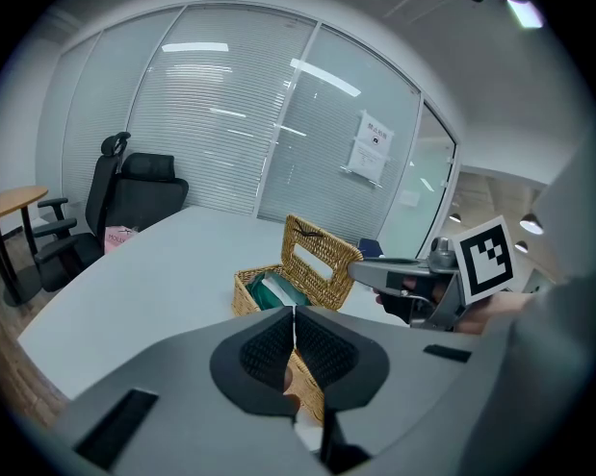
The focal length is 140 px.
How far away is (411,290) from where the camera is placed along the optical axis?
134 mm

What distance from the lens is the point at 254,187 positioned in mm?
865

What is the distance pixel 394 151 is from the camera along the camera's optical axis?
98.5cm

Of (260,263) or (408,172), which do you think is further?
(408,172)

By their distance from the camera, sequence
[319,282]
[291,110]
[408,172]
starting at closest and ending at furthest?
1. [319,282]
2. [291,110]
3. [408,172]

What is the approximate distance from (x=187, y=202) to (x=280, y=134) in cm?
73.8

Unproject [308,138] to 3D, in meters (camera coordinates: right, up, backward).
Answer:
(0.073, 0.642, -0.832)

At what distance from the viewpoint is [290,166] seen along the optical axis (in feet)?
2.882

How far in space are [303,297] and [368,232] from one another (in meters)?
1.155

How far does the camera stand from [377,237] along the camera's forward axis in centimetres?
127.5

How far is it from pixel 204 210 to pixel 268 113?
0.703 m

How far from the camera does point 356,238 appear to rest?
122.7 centimetres

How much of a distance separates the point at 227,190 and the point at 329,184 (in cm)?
68.9

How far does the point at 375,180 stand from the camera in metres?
1.048

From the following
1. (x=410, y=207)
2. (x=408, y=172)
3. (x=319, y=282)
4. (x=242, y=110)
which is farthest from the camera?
(x=410, y=207)

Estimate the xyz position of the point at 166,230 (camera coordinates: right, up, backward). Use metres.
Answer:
(-0.512, 0.029, -0.444)

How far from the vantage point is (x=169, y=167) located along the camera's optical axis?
0.609 metres

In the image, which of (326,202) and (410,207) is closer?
(326,202)

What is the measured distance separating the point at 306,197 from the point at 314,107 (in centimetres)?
61.9

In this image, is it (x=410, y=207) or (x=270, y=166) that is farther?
(x=410, y=207)

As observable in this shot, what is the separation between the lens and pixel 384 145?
3.093ft

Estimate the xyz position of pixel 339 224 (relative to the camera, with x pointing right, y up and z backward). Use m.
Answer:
(0.329, 0.107, -1.131)

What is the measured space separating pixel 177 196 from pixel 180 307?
73.8 centimetres
